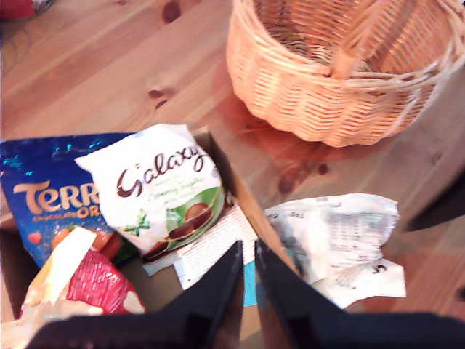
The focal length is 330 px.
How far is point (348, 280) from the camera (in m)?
0.27
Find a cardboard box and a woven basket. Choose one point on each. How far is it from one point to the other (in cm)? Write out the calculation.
Cardboard box: at (234, 191), depth ≈ 33.2 cm
Woven basket: at (305, 94), depth ≈ 29.4 cm
Difference in the image plane ≈ 10.9 cm
Depth difference = 33.2 − 29.4 = 3.8 cm
Distance = √(difference in the image plane² + depth difference²) = √(10.9² + 3.8²) = 11.5 cm
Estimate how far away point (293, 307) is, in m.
0.08
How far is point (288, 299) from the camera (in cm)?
8.5
